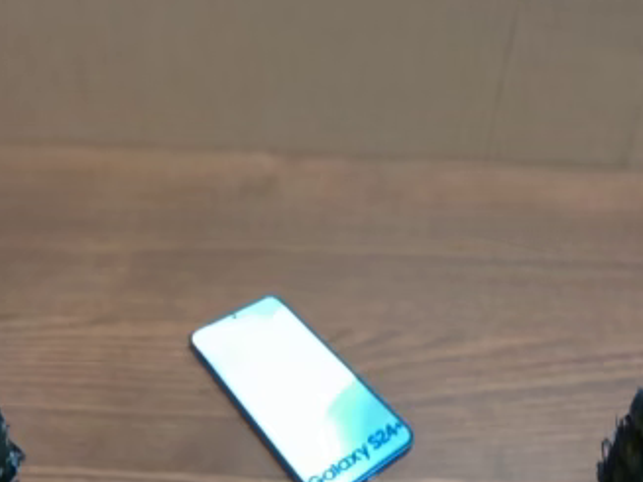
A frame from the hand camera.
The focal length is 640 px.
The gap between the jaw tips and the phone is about 12.1 inches.
